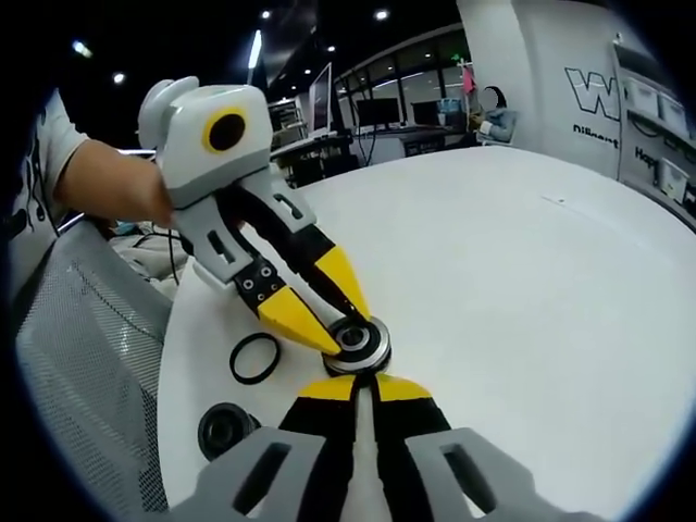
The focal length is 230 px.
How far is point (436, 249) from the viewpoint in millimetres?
219

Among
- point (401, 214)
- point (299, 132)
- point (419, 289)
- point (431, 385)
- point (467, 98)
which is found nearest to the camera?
point (431, 385)

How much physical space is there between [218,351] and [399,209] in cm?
28.2

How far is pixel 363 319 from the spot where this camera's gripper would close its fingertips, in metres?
0.032

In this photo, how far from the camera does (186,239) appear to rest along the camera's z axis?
10.8 cm

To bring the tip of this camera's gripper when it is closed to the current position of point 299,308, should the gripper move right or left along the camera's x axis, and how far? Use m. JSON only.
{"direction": "left", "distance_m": 0.035}

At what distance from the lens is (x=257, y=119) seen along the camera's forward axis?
4.24 inches

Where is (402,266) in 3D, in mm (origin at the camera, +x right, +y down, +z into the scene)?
(40, 0, 205)

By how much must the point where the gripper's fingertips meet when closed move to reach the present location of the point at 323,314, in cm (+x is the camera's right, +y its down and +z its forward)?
(-3.1, -2.5, 4.9)

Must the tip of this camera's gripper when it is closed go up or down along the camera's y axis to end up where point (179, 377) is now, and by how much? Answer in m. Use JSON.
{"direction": "down", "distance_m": 0.032}

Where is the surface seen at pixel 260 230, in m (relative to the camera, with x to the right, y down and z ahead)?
(-0.072, -0.027, 0.157)

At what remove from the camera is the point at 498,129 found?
1318 mm

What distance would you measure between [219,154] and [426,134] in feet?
6.685

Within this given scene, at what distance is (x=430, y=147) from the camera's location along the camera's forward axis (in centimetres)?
181.8

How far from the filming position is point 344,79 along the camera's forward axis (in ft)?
10.200

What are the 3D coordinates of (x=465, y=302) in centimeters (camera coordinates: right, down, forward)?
(7.9, 2.7, 15.6)

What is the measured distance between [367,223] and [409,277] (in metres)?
0.127

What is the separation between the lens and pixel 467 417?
90 millimetres

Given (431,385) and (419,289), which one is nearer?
(431,385)

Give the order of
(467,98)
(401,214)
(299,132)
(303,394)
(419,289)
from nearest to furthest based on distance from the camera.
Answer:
(303,394) → (419,289) → (401,214) → (467,98) → (299,132)

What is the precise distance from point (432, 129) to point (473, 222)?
2.032m

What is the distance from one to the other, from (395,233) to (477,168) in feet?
1.235

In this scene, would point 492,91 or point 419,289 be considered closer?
point 419,289

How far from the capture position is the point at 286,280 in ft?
0.736

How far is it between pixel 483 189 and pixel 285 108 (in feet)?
14.543

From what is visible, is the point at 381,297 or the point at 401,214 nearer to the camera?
the point at 381,297

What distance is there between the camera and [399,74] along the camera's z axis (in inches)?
104.01
